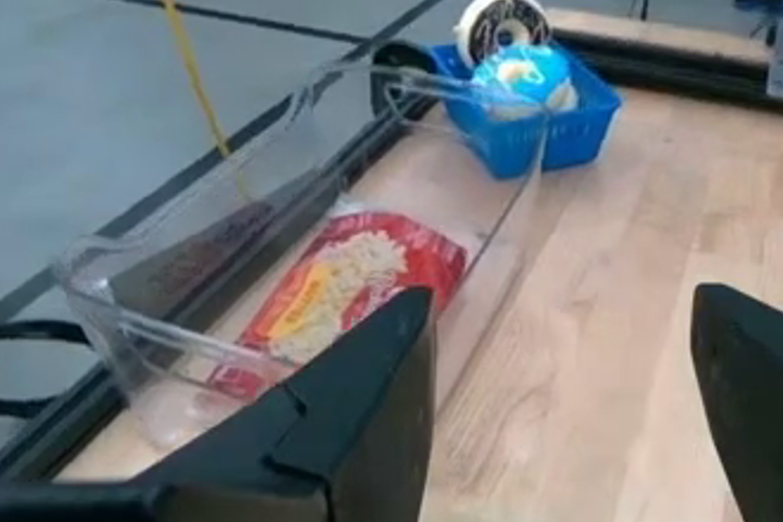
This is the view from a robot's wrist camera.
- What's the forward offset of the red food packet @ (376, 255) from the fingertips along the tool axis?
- 0.324 metres.
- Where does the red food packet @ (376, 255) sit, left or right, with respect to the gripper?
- Left.
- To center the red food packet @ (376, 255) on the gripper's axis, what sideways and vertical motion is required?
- 0.080 metres left, 0.148 metres down.
